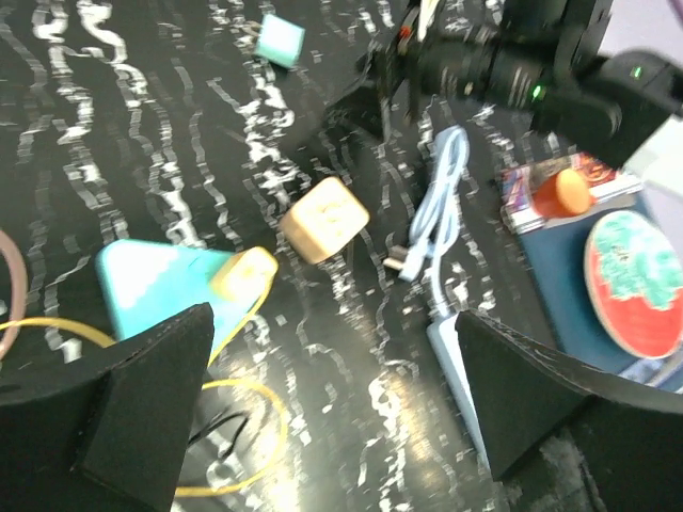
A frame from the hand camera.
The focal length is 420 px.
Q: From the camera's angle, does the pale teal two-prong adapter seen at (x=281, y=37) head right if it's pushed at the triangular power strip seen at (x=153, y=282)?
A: no
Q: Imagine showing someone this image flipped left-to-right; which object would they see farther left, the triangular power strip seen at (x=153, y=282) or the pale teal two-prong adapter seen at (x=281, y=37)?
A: the pale teal two-prong adapter
